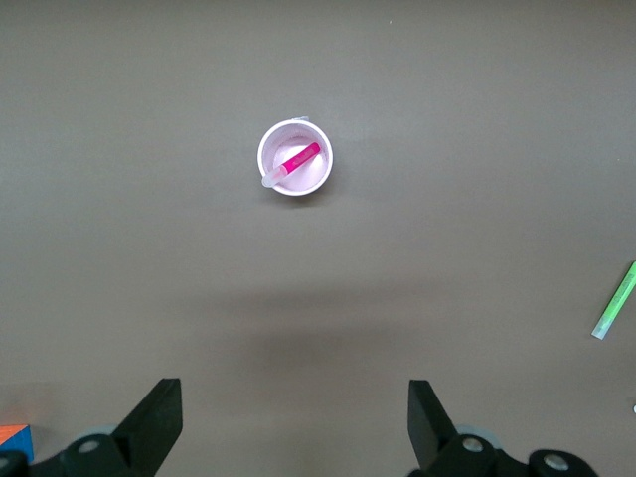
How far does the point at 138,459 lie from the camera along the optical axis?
0.116 metres

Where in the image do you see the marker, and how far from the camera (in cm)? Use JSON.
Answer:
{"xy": [297, 163], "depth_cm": 48.7}

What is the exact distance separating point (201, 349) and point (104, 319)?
0.501 ft

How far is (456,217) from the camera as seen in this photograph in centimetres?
56.2

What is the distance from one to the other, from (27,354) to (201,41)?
538mm

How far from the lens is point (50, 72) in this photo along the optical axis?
541 millimetres

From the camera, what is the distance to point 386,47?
0.537 meters

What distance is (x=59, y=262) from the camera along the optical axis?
1.873 feet

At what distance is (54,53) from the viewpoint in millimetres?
538

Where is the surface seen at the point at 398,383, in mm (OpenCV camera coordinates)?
(120, 215, 590)

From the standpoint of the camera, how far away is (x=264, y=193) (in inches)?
22.03

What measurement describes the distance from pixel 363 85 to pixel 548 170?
294 millimetres

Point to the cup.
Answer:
[316,179]

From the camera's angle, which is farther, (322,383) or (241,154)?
(322,383)

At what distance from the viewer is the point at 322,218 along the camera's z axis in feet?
1.848

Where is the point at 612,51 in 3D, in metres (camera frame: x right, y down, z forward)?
(0.409, -0.269, 0.537)

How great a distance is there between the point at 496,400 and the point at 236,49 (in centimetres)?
65.1

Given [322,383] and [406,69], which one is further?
[322,383]
